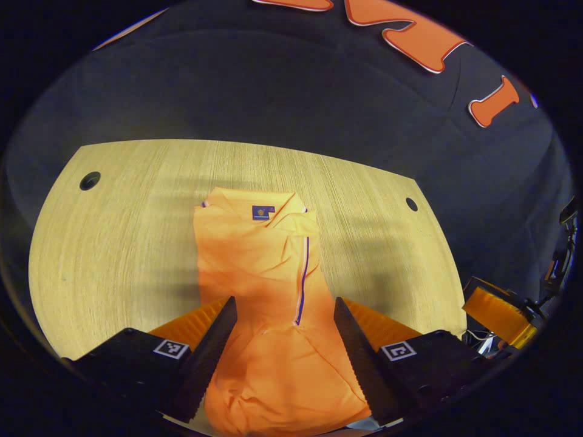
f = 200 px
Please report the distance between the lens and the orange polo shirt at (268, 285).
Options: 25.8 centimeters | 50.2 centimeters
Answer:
25.8 centimeters
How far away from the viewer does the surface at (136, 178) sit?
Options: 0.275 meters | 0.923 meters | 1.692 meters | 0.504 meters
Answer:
0.275 meters
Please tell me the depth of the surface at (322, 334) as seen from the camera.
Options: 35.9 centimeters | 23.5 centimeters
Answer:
23.5 centimeters
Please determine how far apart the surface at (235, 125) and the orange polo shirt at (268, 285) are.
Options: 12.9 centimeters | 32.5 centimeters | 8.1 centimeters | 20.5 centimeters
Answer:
32.5 centimeters
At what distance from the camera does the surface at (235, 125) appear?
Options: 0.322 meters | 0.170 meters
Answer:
0.322 meters
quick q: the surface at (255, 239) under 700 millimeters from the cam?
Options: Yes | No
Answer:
Yes
